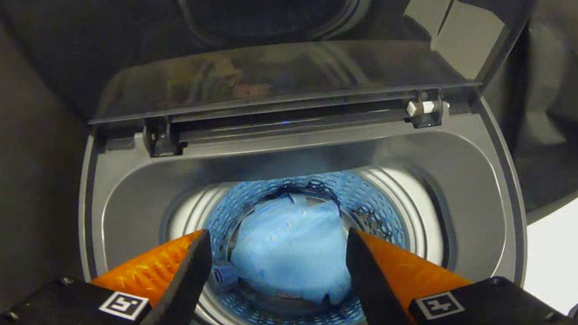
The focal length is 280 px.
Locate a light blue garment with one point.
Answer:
(291, 257)

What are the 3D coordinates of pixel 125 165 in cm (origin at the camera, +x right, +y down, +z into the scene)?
(-12.9, 0.6, 19.8)

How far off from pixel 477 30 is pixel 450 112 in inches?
3.65

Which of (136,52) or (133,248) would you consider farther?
(133,248)

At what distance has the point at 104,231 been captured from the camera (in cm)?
17.7

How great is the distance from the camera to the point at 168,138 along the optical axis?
20.0 cm

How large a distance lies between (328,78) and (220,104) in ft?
0.257

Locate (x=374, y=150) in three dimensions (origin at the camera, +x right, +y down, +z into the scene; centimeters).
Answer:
(7.0, -1.0, 22.5)

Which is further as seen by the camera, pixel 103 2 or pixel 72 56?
pixel 72 56

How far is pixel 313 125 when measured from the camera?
8.63 inches

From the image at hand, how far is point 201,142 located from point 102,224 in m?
0.111

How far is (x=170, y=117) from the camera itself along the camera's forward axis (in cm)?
19.6

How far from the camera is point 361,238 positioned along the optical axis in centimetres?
14.6

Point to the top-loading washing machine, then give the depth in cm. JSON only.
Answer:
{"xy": [485, 209], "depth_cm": 19.4}

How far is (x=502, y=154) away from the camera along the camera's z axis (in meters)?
0.189

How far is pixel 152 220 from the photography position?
23.6 centimetres

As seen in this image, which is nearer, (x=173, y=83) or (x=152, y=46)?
(x=152, y=46)

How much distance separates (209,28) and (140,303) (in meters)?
0.146

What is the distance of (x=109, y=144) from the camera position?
206 mm

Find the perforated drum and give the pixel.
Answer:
(369,205)
